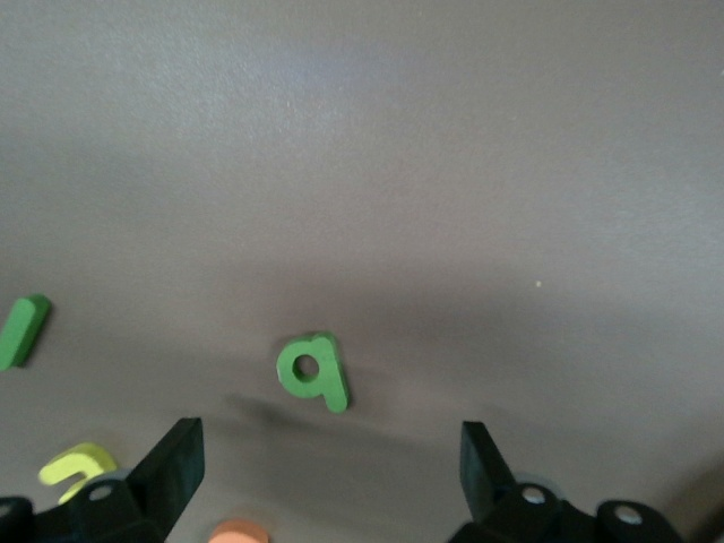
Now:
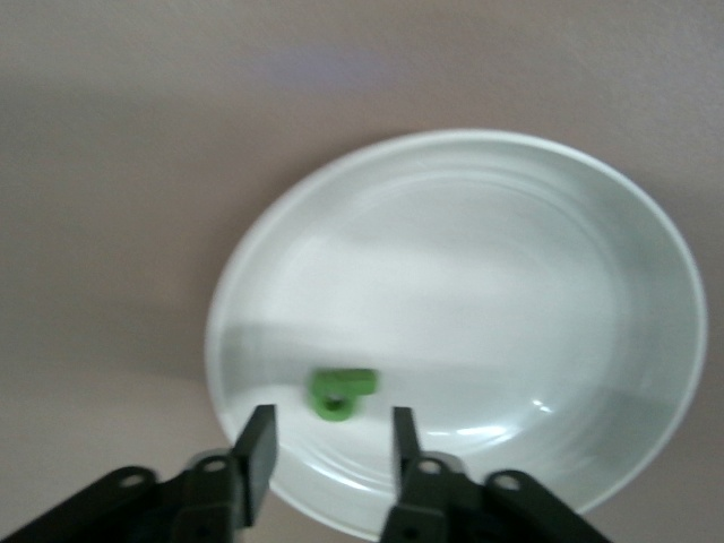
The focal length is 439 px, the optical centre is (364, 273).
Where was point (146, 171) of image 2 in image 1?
[629, 441]
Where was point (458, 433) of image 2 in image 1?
out of view
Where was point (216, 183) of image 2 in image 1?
[687, 458]
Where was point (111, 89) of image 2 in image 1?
[627, 374]
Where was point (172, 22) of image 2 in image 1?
[698, 331]
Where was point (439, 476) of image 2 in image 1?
on the gripper
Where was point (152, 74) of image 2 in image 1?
[666, 366]
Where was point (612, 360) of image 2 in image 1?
out of view
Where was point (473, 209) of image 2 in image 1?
out of view
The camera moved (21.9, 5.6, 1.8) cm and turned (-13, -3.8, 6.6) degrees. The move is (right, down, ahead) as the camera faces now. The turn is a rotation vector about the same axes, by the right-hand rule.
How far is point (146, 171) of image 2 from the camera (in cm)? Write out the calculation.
In image 1: (629, 441)
Lens distortion: small
Corrected for the turn = (629, 441) rotated by (13, 3.8, -6.6) degrees = (667, 307)
Shift in x = 667 - 146 = 521 px
Pixels from centre = 667 - 364 = 303 px
Depth = (focal length * move right - pixels from centre * move ahead) / shift = (439 * 21.9 - 303 * 1.8) / 521 = (9614.1 - 545.4) / 521 = 9068.7 / 521 = 17.4 cm
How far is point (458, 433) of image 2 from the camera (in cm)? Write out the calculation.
In image 1: out of view, so can't triangulate
Estimated depth: about 21.4 cm
